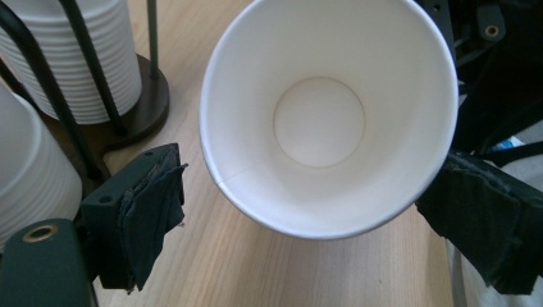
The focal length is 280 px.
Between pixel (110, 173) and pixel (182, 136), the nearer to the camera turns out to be pixel (110, 173).
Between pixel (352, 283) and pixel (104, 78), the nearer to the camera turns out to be pixel (104, 78).
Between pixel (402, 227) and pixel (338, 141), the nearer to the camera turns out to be pixel (338, 141).
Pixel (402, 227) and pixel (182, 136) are 0.206 m apart.
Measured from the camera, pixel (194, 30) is 0.312 m away.
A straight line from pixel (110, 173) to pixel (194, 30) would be 0.191 m long.
